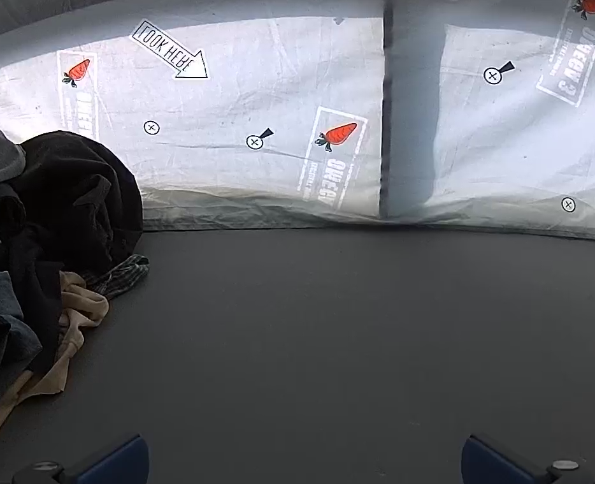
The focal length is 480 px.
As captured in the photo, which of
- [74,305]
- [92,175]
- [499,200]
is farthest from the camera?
[499,200]

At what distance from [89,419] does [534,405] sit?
544mm

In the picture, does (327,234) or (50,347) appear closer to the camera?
(50,347)

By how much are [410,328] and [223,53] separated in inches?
20.69

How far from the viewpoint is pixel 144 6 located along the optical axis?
70.0 centimetres

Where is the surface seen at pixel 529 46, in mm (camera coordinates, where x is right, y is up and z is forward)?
(367, 333, 666)

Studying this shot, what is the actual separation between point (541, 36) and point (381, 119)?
0.311 metres

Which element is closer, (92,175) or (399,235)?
(92,175)

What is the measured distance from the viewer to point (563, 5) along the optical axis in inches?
24.27

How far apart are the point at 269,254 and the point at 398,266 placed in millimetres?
216

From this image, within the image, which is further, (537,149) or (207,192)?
(207,192)

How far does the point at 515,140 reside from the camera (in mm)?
758

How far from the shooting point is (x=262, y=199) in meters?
0.900

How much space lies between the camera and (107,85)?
795 mm

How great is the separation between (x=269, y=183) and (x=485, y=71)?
431mm

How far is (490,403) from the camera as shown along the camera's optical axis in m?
0.505

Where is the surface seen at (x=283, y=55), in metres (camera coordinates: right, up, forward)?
(-0.023, 0.307, 0.739)

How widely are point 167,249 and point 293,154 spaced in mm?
283

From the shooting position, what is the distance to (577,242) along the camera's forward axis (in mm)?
812

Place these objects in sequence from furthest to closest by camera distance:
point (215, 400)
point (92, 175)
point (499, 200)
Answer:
point (499, 200) → point (92, 175) → point (215, 400)

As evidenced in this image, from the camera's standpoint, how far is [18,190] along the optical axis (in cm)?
68.7

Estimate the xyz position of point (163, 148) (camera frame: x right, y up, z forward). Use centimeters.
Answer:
(-25.1, 18.3, 86.7)

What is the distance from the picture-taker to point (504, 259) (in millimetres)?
766
